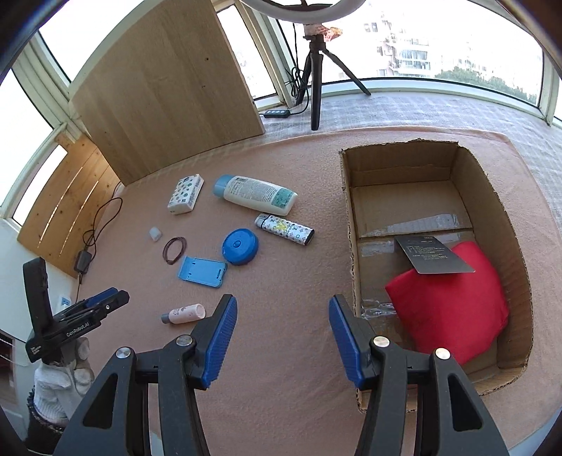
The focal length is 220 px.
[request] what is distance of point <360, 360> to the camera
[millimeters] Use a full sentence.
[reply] Point <360, 360> is at a depth of 67 millimeters.
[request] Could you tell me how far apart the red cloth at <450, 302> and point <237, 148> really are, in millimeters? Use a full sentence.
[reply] The red cloth at <450, 302> and point <237, 148> are 452 millimeters apart.
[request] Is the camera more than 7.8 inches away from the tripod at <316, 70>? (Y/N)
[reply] Y
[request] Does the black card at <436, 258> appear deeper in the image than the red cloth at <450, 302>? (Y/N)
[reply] Y
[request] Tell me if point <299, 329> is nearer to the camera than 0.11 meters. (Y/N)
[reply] N
